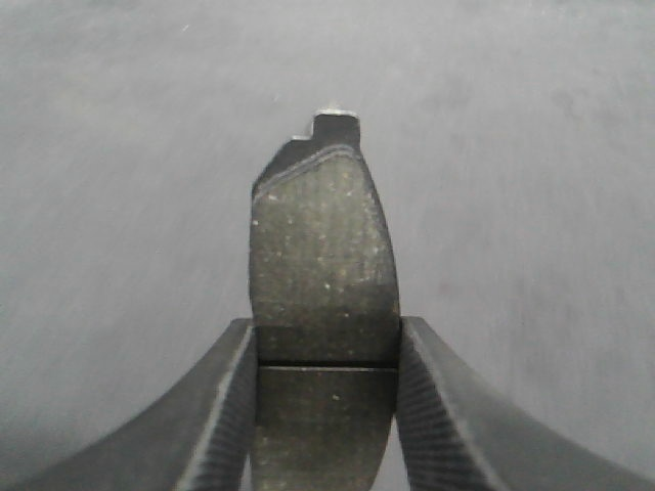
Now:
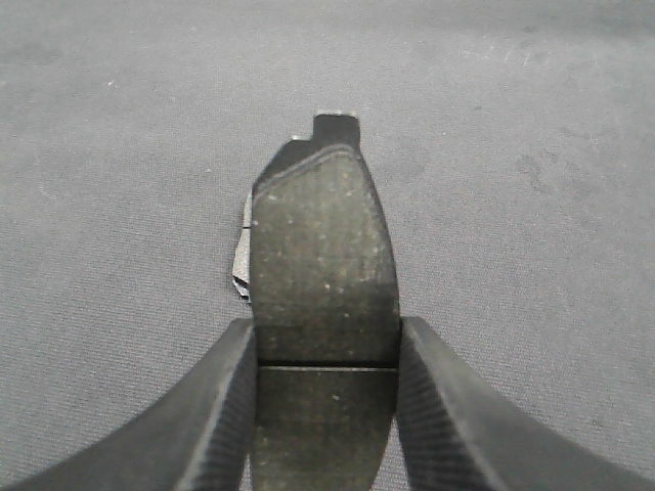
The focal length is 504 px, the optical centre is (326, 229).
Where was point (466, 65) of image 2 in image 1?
[506, 18]
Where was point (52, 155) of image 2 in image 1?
[140, 83]
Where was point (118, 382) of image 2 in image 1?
[211, 252]
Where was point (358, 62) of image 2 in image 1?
[408, 14]
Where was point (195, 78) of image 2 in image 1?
[261, 24]
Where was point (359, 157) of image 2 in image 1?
moved
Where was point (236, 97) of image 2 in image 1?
[298, 40]
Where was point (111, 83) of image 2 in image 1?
[186, 27]
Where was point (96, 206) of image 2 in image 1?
[182, 123]
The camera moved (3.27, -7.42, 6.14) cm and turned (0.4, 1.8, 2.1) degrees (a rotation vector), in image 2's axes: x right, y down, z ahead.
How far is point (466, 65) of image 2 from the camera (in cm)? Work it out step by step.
Same point in image 1: (506, 18)
Lens distortion: small
With the camera's turn undone = (506, 18) rotated by (-0.4, -1.8, -2.1) degrees = (480, 18)
Shift in y = 18 - 65 = -47 px
Pixels from centre = 18 - 229 = -211 px
Depth = (focal length × move down - pixels from centre × move ahead) / shift = (504 × (-7.42) - (-211) × 6.14) / (-47) = (-3739.68 - (-1295.54)) / (-47) = -2444.14 / (-47) = 52.0 cm
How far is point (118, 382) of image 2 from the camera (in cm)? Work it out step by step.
Same point in image 1: (211, 252)
Lens distortion: small
With the camera's turn undone = (211, 252) rotated by (-0.4, -1.8, -2.1) degrees = (195, 260)
Shift in y = 260 - 382 = -122 px
Pixels from centre = 260 - 229 = 31 px
Depth = (focal length × move down - pixels from centre × move ahead) / shift = (504 × (-7.42) - 31 × 6.14) / (-122) = (-3739.68 - 190.34) / (-122) = -3930.02 / (-122) = 32.2 cm
